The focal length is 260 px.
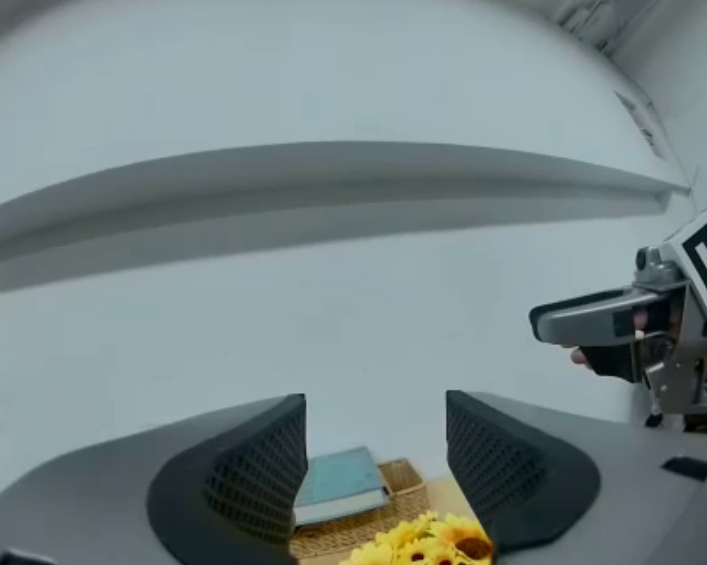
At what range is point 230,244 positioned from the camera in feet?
1.907

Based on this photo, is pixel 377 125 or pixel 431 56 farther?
pixel 431 56

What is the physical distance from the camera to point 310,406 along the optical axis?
532mm

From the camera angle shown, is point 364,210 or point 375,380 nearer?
point 375,380

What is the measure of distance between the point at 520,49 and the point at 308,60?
1063mm

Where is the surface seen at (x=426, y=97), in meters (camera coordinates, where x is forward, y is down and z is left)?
(0.578, -0.489, -0.182)

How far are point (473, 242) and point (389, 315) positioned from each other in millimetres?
330

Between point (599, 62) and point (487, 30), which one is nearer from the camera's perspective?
point (487, 30)

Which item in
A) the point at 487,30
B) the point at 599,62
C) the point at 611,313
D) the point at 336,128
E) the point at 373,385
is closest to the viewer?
the point at 611,313

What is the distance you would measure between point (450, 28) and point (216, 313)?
4.160 ft

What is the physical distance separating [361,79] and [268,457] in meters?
0.741

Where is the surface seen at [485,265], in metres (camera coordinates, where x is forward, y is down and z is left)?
(0.679, -0.046, -0.369)

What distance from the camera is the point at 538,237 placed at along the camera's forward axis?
2.439 ft

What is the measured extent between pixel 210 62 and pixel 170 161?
31.6 cm

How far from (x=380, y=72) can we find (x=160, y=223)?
2.222 feet

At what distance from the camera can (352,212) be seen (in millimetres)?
645

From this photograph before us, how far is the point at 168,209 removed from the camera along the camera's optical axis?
0.572 meters

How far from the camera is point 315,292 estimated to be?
0.588 m

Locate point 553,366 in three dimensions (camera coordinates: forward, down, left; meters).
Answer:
(0.644, 0.265, -0.590)

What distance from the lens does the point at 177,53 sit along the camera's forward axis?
0.495 metres

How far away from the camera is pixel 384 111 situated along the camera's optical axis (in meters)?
0.536

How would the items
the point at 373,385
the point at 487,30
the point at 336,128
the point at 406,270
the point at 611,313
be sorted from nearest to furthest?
the point at 611,313, the point at 336,128, the point at 373,385, the point at 406,270, the point at 487,30

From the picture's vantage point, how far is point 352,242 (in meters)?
0.627
